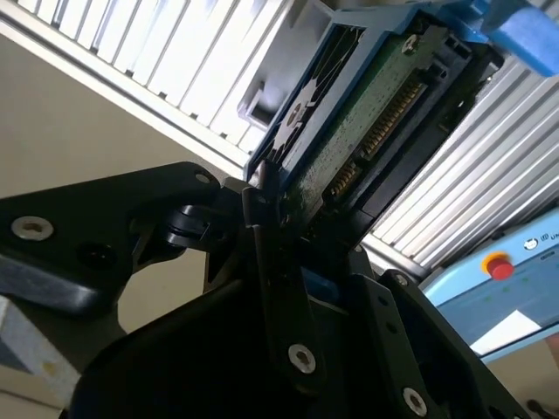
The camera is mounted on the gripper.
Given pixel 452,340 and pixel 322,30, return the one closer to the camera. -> Going with pixel 452,340.
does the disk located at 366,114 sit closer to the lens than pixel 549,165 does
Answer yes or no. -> yes
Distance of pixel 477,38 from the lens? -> Its depth is about 3.6 inches.
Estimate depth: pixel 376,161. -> The camera is 4.2 inches from pixel 376,161.
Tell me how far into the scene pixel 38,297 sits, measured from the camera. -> It's about 2.5 inches away.
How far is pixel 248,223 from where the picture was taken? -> Looks like 4.2 inches.
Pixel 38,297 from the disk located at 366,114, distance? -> That's roughly 3.9 inches.
